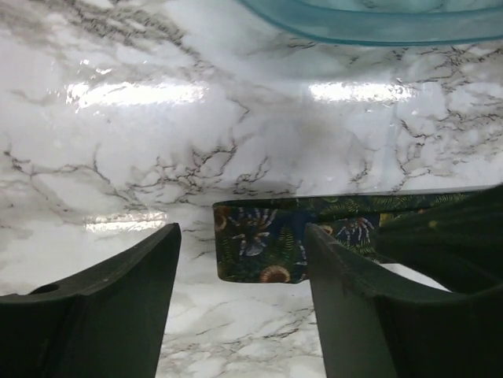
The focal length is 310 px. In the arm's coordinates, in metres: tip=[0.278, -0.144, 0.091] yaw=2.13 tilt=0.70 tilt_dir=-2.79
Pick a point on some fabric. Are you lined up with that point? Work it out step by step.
Fabric: at (259, 232)
Spot straight below the gripper: (230, 208)
Gap right in the image ≈ 0.017 m
Gap up in the image ≈ -0.014 m
Image right, in the arm's axes = (cos(yaw), sin(yaw)) = (cos(2.13), sin(2.13)) = (-0.531, 0.848)
Image up, in the arm's axes = (-sin(yaw), cos(yaw)) = (-0.848, -0.531)
Move = gap right × image right + gap up × image up = 0.017 × (-0.531, 0.848) + (-0.014) × (-0.848, -0.531) = (0.003, 0.022) m
Target = tip + move = (0.278, -0.144) + (0.003, 0.022) = (0.281, -0.122) m
Length of the move = √(0.003² + 0.022²) = 0.022 m
Lined up (within 0.02 m)? 0.022 ≥ 0.02, so no
